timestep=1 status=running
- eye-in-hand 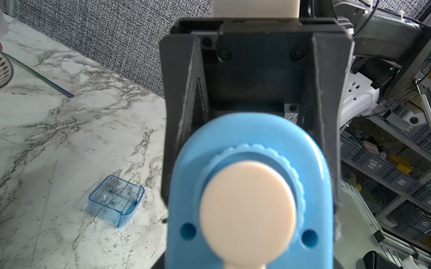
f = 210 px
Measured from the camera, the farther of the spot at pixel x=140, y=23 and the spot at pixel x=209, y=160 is the spot at pixel x=140, y=23.
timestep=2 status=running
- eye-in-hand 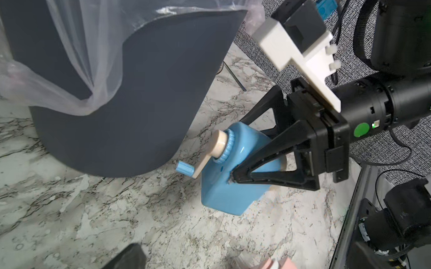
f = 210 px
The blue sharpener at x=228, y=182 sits 197 millimetres from the camera.
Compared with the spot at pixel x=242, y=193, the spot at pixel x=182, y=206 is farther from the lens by 89 millimetres.
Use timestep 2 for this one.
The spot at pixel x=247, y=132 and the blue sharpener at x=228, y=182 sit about 47 millimetres from each other.
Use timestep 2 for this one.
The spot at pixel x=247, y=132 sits 198 millimetres from the camera.
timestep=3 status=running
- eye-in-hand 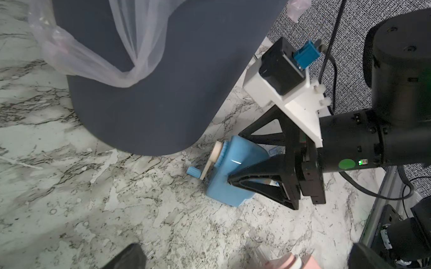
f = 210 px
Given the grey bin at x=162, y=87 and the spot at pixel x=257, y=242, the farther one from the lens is the spot at pixel x=257, y=242.
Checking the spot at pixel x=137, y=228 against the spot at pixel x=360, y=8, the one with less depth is the spot at pixel x=137, y=228.
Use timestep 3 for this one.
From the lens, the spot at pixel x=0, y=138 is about 237 millimetres away.
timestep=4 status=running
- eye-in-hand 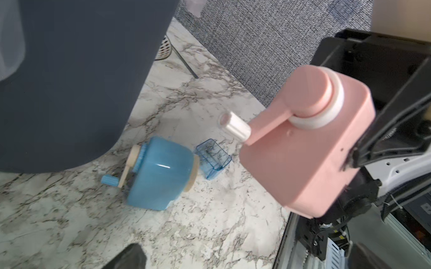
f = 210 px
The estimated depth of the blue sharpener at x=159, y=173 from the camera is 245 millimetres.
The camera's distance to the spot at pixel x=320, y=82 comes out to 102 millimetres.
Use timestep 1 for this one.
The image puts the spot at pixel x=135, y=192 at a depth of 357 millimetres.
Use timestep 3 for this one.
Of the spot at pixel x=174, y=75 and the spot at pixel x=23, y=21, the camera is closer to the spot at pixel x=174, y=75.
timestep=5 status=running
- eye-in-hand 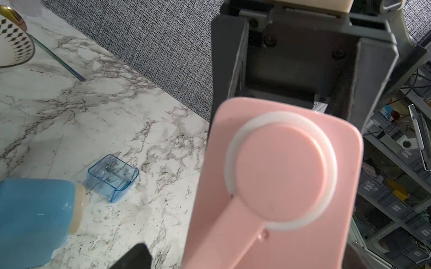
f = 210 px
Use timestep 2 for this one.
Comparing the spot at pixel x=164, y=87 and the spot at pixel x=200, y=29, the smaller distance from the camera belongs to the spot at pixel x=200, y=29.
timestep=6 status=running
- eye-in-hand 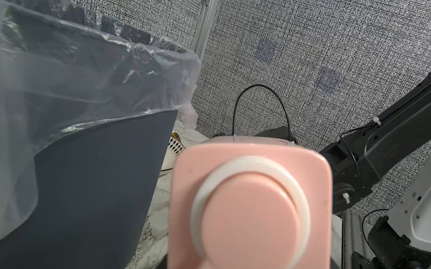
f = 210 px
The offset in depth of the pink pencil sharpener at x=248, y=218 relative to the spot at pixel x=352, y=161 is -196 millimetres.
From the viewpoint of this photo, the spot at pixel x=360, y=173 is 256 millimetres away.
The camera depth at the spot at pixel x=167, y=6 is 665 millimetres.
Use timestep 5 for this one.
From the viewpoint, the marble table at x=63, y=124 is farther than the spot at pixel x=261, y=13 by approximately 264 millimetres.
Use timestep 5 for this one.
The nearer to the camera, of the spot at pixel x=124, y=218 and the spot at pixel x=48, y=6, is the spot at pixel x=124, y=218.
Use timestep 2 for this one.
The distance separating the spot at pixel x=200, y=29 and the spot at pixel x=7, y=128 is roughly 258 millimetres.
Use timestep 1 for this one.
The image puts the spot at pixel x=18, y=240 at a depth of 254 millimetres.
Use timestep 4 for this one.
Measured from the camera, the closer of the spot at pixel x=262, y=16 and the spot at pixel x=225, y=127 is the spot at pixel x=225, y=127.
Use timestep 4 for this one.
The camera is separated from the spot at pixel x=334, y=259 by 398 millimetres.
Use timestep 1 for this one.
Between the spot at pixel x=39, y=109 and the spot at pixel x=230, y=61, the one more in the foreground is the spot at pixel x=230, y=61.
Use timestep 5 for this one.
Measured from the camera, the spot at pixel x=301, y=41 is 114 millimetres away.
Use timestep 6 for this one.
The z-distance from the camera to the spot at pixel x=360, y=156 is 253 millimetres.
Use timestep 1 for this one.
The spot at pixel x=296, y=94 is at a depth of 120 millimetres.
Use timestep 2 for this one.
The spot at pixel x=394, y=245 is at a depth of 341 millimetres.
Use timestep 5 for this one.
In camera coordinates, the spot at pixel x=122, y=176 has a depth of 373 millimetres.
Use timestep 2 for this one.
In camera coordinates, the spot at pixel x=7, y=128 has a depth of 276 millimetres.
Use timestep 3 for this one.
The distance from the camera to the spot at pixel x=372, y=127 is 172 millimetres.
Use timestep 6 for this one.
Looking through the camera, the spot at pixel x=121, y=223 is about 248 millimetres away.
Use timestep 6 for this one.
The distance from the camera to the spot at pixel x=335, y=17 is 569 millimetres.
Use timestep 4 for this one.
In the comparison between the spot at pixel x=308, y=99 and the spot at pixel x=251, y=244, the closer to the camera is the spot at pixel x=308, y=99.
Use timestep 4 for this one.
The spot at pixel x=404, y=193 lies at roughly 572 millimetres from the camera.
